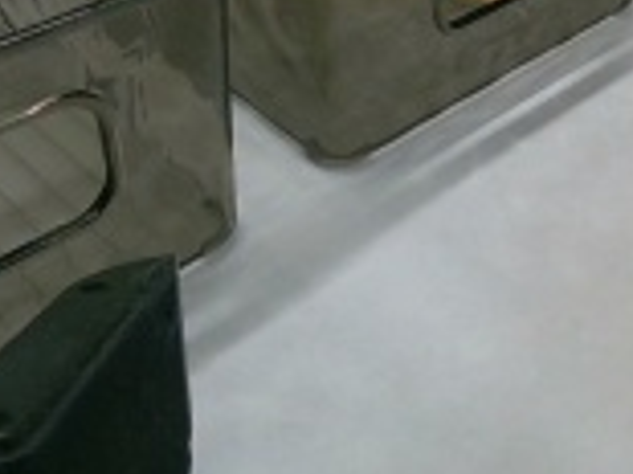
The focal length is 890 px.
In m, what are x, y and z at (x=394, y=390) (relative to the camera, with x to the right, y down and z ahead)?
(0.018, 0.034, 0.195)

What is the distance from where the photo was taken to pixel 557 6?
0.272 meters

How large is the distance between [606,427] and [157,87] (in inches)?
4.64

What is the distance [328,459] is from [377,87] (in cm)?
10.0

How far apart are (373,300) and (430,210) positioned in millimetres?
36

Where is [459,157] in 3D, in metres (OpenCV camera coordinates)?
(0.041, -0.023, 0.251)

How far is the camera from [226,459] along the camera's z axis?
18.3cm

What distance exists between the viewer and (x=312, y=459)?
18.3cm

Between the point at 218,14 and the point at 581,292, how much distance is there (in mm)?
109

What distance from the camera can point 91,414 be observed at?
76mm

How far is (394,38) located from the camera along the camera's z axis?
8.87 inches

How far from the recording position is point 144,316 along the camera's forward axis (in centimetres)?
8.9

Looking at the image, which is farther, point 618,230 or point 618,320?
point 618,230

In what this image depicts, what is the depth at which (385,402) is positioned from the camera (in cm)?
19.2

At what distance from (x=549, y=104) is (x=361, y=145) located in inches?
2.62

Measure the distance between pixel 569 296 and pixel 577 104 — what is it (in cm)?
8.1

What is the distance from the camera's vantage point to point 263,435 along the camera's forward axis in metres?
0.187

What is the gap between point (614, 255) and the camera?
225 millimetres

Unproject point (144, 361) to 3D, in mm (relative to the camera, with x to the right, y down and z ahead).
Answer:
(-16, 12, 88)
